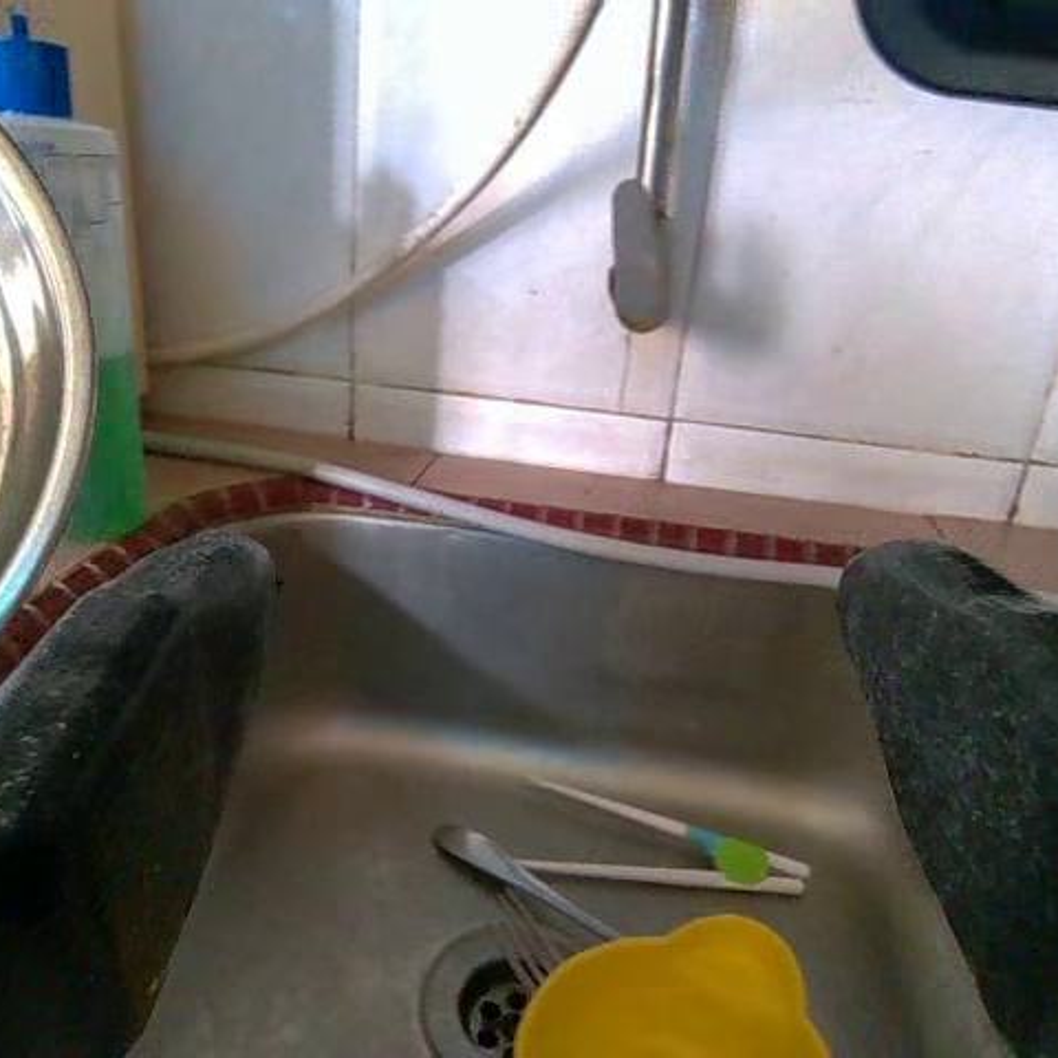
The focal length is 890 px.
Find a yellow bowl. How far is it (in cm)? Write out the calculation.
Pixel: (715, 990)
Opposite edges: (543, 986), (803, 986)
Size in the image = 803 − 543 = 260 px
Actual size ≈ 9.3 cm
Depth = focal length × actual size ÷ size in the image = 890 × 9.3 ÷ 260 = 31.8 cm
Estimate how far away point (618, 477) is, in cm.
51.3
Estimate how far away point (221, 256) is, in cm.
51.4
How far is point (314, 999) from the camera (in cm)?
35.9
